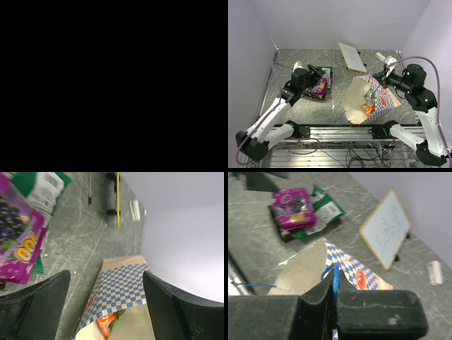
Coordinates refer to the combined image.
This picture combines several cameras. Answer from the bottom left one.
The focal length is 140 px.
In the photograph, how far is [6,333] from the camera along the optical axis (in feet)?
0.21

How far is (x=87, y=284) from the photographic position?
483 millimetres

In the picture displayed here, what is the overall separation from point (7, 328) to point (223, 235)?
88.6cm

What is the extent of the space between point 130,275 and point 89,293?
184 millimetres

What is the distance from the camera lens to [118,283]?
0.38 metres

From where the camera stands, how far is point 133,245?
0.78m

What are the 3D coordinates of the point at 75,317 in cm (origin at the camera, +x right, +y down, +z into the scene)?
(-11.9, 19.9, 44.3)

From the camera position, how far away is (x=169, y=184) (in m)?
0.66

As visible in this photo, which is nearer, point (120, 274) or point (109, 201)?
point (120, 274)

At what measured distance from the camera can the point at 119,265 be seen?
46.5 centimetres

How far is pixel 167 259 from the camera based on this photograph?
80.8cm

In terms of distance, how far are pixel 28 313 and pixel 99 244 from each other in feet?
1.51

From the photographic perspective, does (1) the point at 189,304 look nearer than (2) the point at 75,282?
Yes

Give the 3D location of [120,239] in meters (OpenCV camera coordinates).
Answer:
(0.043, -0.086, 0.659)

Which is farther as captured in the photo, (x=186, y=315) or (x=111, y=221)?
(x=111, y=221)

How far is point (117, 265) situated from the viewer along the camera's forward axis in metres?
0.47

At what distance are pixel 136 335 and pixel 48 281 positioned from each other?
0.49m
